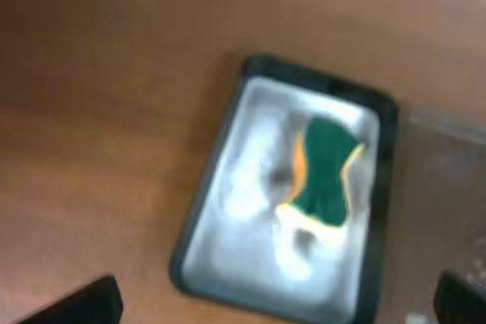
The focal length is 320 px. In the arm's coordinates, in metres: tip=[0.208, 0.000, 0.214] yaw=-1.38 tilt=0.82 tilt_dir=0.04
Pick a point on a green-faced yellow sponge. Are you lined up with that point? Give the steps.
Green-faced yellow sponge: pixel (326, 152)
Spot straight below the gripper: (241, 293)
Gap right in the image ≈ 0.081 m
Gap up in the image ≈ 0.141 m
Image right, in the arm's axes = (cos(yaw), sin(yaw)) = (cos(-1.38), sin(-1.38)) = (0.190, -0.982)
Image up, in the arm's axes = (-sin(yaw), cos(yaw)) = (0.982, 0.190)
Move = gap right × image right + gap up × image up = 0.081 × (0.190, -0.982) + 0.141 × (0.982, 0.190) = (0.154, -0.053) m
Goal = tip + move = (0.208, 0.000) + (0.154, -0.053) = (0.362, -0.053) m
Length of the move = √(0.154² + (-0.053)²) = 0.163 m
Lined up (within 0.02 m)? 0.163 ≥ 0.02, so no
